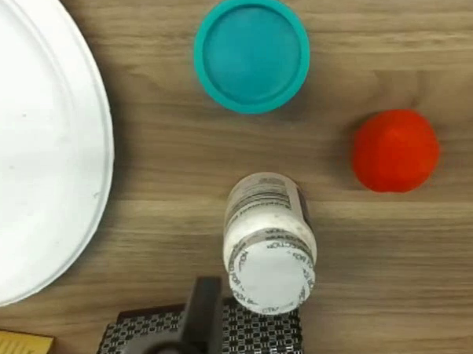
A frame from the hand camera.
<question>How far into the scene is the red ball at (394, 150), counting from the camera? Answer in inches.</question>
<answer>Roughly 11.1 inches.</answer>
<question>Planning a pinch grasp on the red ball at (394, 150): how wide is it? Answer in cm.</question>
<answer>Approximately 4.4 centimetres.</answer>
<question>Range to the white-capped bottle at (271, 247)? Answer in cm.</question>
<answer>Looks like 25.1 centimetres.</answer>
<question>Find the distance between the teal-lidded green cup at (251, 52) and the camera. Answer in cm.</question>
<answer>That's 25.1 centimetres.</answer>
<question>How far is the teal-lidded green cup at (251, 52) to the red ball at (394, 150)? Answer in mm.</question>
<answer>approx 85 millimetres</answer>
